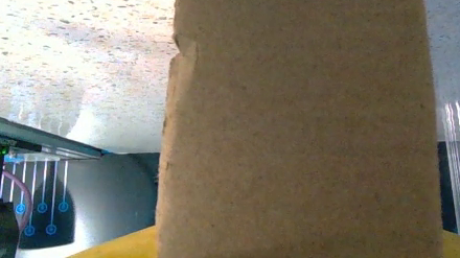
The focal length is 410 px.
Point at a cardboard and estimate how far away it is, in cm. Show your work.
Position in the image: (299, 97)
Edge pixels: (168, 86), (433, 86)
Size in the image = 433 - 168 = 265 px
Real size ≈ 3.8 cm
Depth = focal length × real size / size in the image = 410 × 3.8 / 265 = 5.9 cm
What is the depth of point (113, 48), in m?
0.21
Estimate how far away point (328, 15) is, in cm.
5.9
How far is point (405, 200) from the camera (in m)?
0.05
